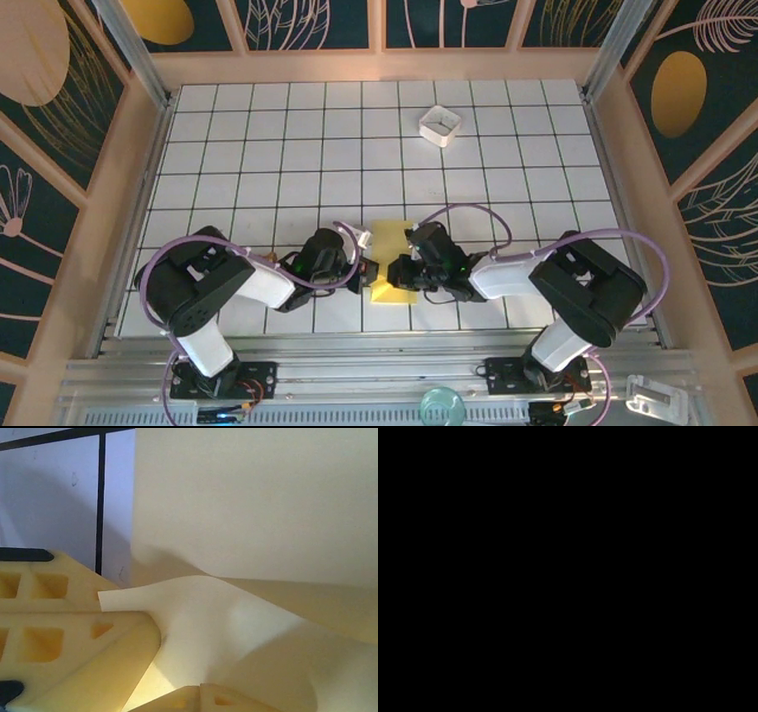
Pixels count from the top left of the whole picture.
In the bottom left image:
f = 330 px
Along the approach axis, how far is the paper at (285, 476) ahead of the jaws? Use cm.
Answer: approx. 0.9 cm
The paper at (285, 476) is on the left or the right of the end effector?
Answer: right
